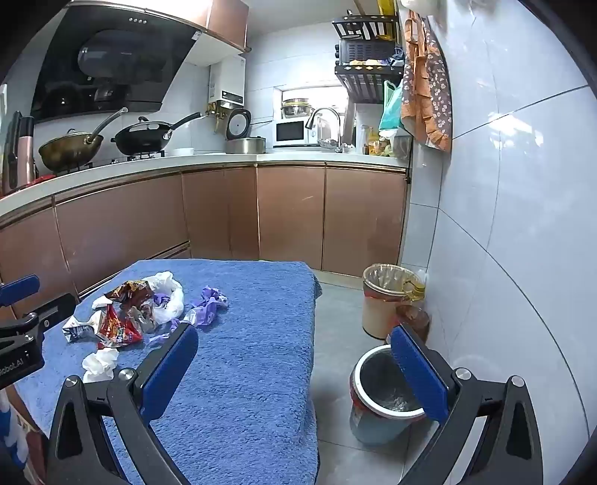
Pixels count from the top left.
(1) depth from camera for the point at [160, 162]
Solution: 71.4 centimetres
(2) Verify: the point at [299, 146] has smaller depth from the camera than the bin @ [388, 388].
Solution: No
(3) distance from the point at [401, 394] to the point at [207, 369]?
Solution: 61.0 centimetres
